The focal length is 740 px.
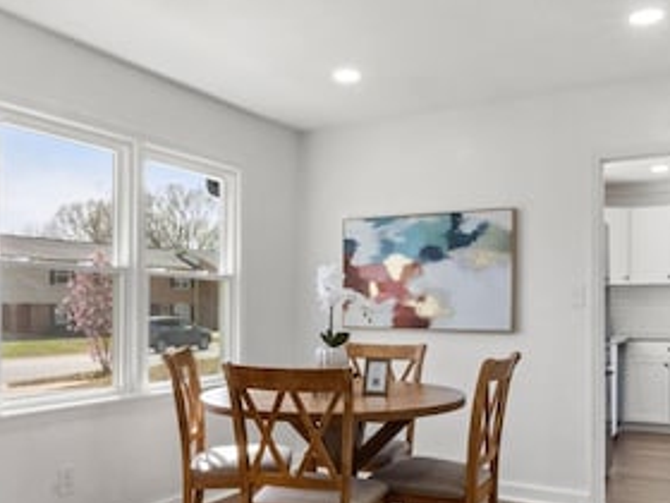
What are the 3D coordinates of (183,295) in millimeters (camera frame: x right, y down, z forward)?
(-901, 269, 4380)

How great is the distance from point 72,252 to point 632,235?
17.4 ft

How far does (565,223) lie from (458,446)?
1.55m

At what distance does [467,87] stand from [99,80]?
2.04 meters

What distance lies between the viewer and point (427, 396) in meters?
3.18

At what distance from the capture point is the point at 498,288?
4.53m

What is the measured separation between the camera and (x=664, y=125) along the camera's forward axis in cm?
414

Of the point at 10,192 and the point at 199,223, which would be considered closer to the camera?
the point at 10,192

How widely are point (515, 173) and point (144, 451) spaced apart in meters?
2.71

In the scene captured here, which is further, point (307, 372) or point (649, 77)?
point (649, 77)

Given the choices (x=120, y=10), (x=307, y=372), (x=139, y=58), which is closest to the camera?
(x=307, y=372)

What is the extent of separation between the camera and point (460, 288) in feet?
15.3

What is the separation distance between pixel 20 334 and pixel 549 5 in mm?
2753

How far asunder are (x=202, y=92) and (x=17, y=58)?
4.14 ft

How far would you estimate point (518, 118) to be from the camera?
4.56 metres

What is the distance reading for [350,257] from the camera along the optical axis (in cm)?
508

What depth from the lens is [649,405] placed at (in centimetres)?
673

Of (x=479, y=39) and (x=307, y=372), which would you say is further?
(x=479, y=39)

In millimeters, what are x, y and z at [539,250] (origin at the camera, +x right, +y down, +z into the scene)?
(1233, -1, 4442)

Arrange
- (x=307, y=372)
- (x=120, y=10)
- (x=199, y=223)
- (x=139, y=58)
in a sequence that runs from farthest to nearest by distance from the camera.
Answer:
(x=199, y=223)
(x=139, y=58)
(x=120, y=10)
(x=307, y=372)

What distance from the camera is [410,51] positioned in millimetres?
3762

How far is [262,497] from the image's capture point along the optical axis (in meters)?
2.69

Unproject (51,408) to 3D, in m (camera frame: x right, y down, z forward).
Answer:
(-1.31, 0.73, 3.39)
